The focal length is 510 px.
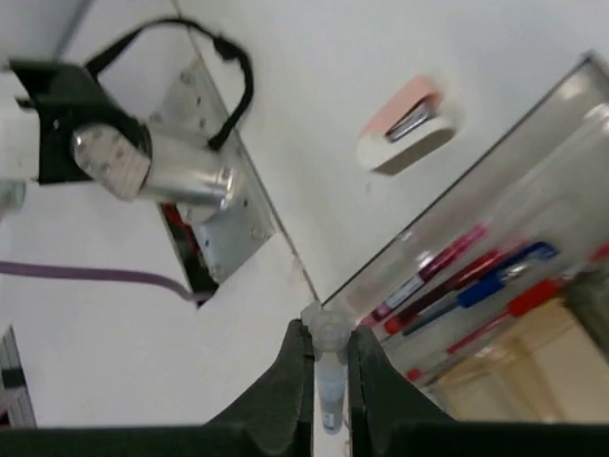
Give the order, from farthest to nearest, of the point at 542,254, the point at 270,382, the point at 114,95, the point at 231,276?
1. the point at 114,95
2. the point at 231,276
3. the point at 542,254
4. the point at 270,382

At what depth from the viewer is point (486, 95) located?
1.038 feet

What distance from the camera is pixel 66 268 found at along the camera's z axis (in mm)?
642

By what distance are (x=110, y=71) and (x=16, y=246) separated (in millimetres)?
323

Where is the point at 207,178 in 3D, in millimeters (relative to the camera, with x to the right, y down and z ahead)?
(-81, -42, 442)

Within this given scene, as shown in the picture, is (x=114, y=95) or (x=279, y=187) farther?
(x=114, y=95)

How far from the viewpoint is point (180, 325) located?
19.77 inches

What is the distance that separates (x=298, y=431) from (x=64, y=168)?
332 mm

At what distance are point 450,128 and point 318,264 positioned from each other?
0.475ft

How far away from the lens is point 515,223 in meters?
0.296

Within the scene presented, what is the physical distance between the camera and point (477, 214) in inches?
12.30

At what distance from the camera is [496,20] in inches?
12.40

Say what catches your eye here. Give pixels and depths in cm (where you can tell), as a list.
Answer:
- long narrow tray [529,209]: 29.1 cm
- thin pale pen [332,390]

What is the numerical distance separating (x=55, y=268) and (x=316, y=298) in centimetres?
39.8

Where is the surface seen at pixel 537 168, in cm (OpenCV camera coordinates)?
(13.6, -3.5, 29.1)

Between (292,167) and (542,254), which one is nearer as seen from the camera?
(542,254)

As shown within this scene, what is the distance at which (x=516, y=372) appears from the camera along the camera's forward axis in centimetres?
28.9

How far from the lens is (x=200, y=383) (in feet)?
1.567
